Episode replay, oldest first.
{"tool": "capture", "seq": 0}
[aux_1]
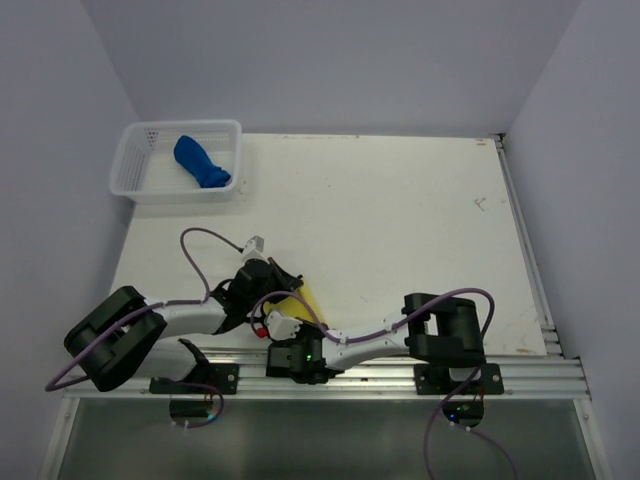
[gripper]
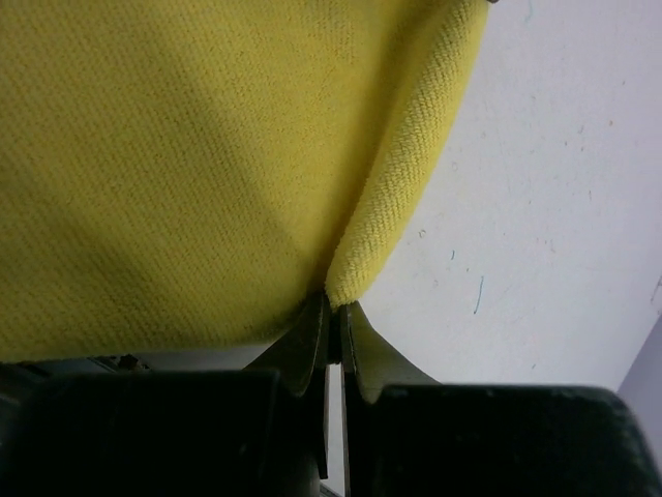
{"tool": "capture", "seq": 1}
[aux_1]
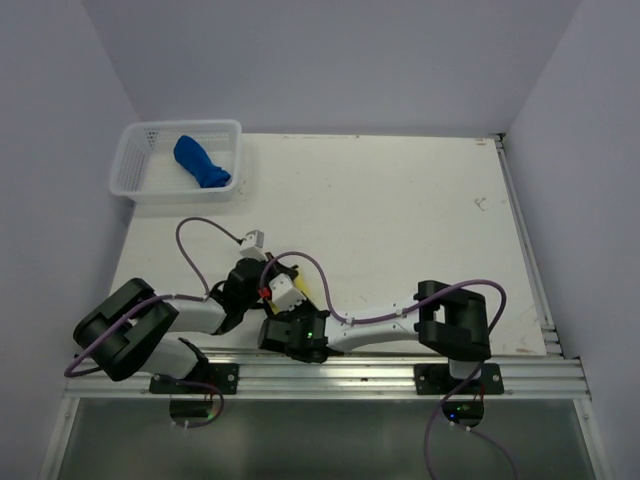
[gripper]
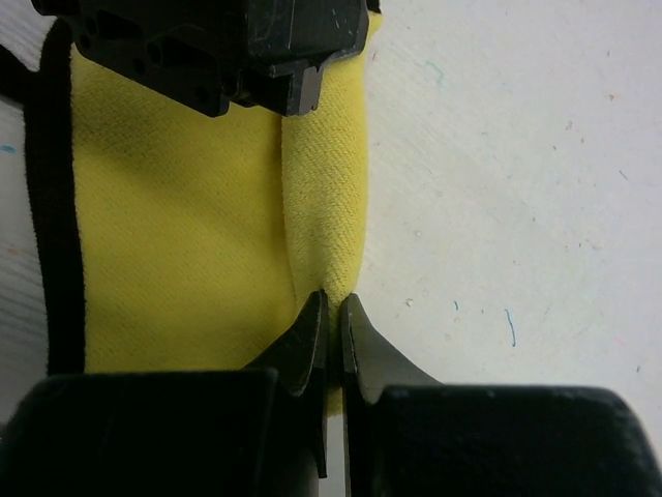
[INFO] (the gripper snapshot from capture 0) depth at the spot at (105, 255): 10.1 centimeters
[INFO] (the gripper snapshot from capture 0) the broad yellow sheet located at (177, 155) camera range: 10.8 centimeters
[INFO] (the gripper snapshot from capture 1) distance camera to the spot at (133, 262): 15.9 centimeters
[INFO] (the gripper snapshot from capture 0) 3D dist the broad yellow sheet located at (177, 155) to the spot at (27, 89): 3.4 centimeters
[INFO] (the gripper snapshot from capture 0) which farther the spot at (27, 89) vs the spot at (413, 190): The spot at (413, 190)
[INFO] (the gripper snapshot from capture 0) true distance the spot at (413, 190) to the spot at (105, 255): 9.1 centimeters
